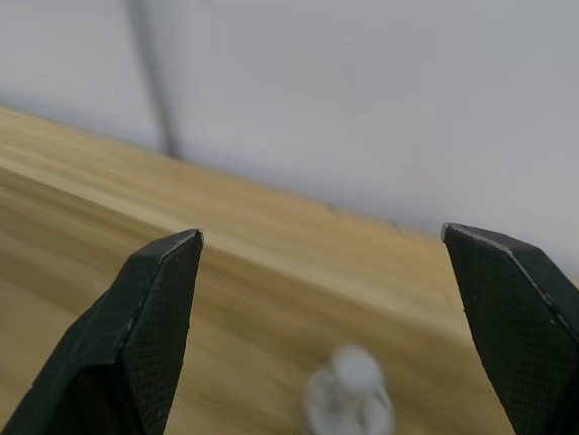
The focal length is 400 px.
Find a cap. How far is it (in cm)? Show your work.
Location: (347, 402)
Opposite edges: (303, 393), (387, 393)
Size in the image = 387 - 303 = 84 px
True size ≈ 2.4 cm
Distance = focal length * true size / size in the image = 400 * 2.4 / 84 = 11.4 cm
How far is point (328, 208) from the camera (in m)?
0.193
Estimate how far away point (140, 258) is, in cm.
7.5
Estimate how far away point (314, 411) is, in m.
0.109
